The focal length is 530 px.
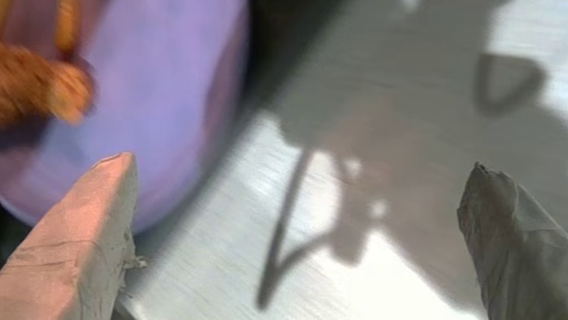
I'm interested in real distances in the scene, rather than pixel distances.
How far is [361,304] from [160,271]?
0.429 feet

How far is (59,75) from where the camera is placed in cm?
25.4

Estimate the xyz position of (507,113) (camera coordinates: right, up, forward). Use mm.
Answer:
(97, 20, 237)

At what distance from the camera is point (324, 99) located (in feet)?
0.89

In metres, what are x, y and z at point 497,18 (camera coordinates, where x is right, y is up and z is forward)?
(0.091, 0.060, 0.236)

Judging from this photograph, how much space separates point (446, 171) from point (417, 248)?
4.0 cm

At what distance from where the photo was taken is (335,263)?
0.907 feet

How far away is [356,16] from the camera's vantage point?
261 mm

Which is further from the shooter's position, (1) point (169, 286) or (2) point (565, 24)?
(1) point (169, 286)

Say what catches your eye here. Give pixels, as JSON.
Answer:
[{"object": "small lavender plate", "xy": [166, 33]}]

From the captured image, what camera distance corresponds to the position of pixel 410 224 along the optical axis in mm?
259

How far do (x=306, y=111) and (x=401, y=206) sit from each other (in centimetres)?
6.8

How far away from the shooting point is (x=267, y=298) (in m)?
0.29

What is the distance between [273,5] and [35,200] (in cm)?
15.6

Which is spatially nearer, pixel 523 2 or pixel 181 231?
pixel 523 2

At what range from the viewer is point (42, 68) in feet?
0.83

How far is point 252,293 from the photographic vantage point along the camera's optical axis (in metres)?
0.30
